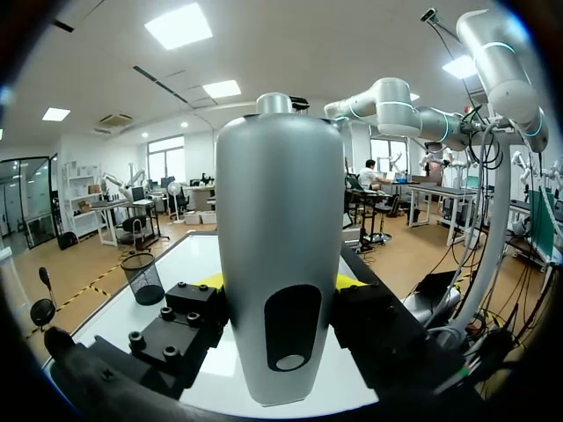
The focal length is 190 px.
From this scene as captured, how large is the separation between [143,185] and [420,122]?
4019 millimetres

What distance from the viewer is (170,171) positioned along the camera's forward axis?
17.165 ft

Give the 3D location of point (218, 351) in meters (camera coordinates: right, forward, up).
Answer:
(-0.096, 0.208, -0.224)

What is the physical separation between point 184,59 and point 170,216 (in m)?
4.032

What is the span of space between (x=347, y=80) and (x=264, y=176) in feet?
11.739

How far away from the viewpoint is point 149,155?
5.083 meters

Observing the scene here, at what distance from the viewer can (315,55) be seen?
192.7cm

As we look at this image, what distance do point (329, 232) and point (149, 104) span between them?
4.143m

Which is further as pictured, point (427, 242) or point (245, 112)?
point (245, 112)

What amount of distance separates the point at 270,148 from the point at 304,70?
3.170 metres

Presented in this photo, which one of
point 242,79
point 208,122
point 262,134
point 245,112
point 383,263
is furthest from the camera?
point 208,122

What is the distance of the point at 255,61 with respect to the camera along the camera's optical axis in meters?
2.027

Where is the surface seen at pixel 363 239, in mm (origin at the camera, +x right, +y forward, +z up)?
(1151, 2391, -478)

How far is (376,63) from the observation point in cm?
188.5

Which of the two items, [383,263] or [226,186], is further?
[383,263]

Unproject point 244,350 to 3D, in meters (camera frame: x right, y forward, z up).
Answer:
(-0.020, 0.080, -0.082)

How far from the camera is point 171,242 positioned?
2.723 m

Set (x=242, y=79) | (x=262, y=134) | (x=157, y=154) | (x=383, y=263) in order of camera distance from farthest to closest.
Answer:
(x=157, y=154) → (x=242, y=79) → (x=383, y=263) → (x=262, y=134)

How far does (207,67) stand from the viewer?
6.444ft

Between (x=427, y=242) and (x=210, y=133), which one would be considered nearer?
(x=427, y=242)

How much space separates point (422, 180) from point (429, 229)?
2.487 metres

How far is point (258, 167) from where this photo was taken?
6.5 centimetres

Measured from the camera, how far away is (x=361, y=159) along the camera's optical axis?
5045 mm
